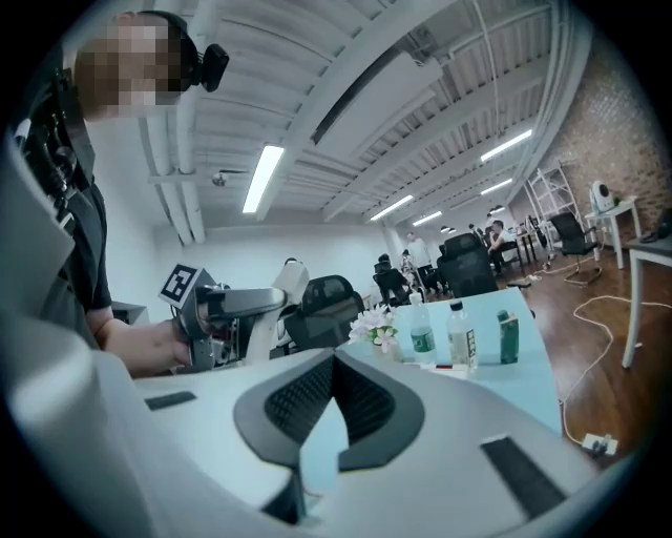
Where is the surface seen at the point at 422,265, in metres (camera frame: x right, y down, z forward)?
(2.199, -0.061, 3.771)

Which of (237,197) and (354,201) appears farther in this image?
(354,201)

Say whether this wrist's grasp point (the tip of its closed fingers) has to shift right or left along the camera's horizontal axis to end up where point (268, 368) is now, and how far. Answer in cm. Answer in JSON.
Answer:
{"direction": "left", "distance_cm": 3.1}

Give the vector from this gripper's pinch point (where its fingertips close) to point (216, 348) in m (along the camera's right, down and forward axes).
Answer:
(-0.136, 0.044, 0.045)

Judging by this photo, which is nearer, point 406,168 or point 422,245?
point 406,168

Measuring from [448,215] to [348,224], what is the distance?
3.55 meters

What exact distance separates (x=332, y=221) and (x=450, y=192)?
3720mm

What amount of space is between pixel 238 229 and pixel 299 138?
205.8 cm

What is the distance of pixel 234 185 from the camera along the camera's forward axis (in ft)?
6.99

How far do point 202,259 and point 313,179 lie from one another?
2.43 metres

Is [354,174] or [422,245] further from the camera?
[422,245]

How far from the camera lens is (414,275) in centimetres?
400.1

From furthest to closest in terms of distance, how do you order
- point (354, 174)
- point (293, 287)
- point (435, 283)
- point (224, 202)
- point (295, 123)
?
1. point (435, 283)
2. point (354, 174)
3. point (224, 202)
4. point (295, 123)
5. point (293, 287)

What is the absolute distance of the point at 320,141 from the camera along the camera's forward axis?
154.4 centimetres

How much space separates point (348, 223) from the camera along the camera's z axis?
417.1 cm

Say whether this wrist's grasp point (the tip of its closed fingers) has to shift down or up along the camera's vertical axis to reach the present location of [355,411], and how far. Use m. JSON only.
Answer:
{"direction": "down", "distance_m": 0.034}

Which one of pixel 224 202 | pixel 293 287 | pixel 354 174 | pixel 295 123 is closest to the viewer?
pixel 293 287

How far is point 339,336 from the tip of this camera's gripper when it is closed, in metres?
0.79

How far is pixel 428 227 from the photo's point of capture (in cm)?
507.9

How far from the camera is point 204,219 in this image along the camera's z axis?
7.676 feet

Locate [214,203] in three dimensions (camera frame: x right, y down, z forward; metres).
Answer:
(-2.150, -1.138, 2.295)

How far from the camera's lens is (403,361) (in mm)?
460

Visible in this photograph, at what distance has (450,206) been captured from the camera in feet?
14.46

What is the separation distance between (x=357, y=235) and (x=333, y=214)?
3.248 ft

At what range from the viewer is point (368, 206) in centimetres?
419.2

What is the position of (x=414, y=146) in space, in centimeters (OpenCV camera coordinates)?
(124.1, -193.5, 202.9)

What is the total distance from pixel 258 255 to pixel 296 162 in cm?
176.6
